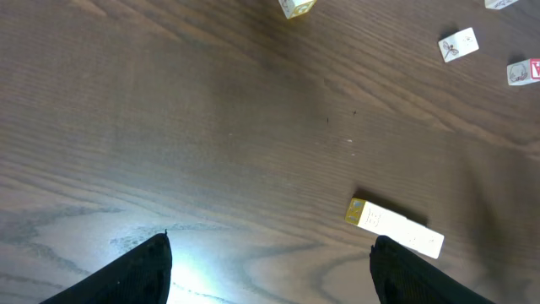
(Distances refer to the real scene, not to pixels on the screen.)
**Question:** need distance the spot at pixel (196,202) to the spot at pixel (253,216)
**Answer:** 6.4 cm

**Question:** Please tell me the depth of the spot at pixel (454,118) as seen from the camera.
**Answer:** 38.0 cm

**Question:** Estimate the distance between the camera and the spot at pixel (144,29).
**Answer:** 27.8 cm

